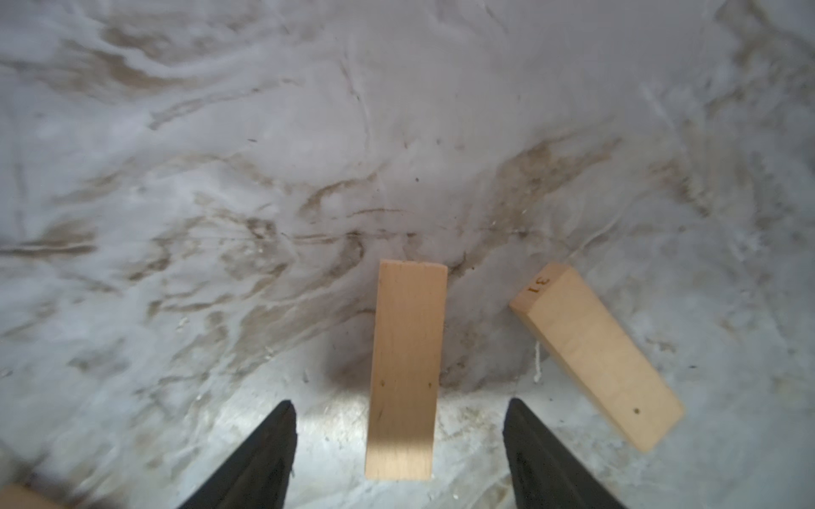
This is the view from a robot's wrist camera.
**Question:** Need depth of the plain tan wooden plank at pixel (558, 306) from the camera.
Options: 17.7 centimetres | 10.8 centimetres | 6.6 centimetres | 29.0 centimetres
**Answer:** 10.8 centimetres

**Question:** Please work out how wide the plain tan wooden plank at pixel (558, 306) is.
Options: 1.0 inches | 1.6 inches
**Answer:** 1.0 inches

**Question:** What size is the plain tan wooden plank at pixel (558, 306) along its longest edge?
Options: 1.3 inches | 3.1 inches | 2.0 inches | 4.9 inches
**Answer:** 3.1 inches

